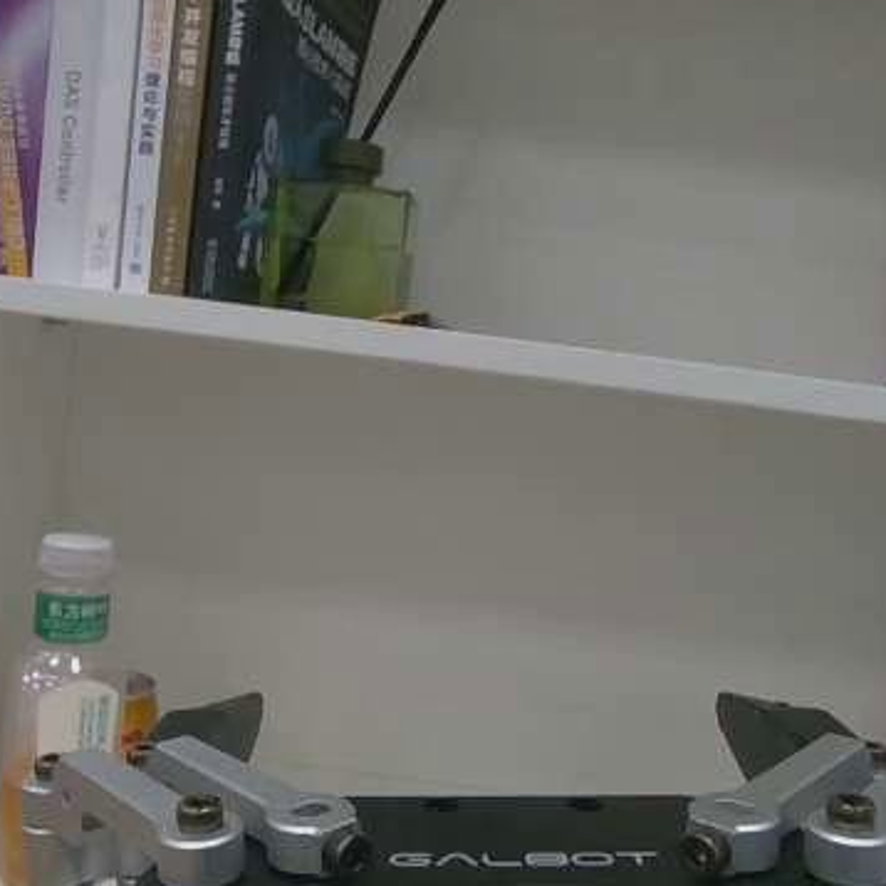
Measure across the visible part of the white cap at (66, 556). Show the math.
Physical size ≈ 4.0 cm
Opposite edges: (38, 556), (112, 556)
Size in pixels = 112 - 38 = 74 px
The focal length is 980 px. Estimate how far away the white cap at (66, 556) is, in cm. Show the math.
Distance = focal length * physical size / size in pixels = 980 * 4.0 / 74 = 53.0 cm
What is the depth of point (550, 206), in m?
0.737
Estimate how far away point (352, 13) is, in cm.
68.2
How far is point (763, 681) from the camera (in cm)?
77.0
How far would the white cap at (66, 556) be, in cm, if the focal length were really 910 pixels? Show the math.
Distance = focal length * physical size / size in pixels = 910 * 4.0 / 74 = 49.2 cm
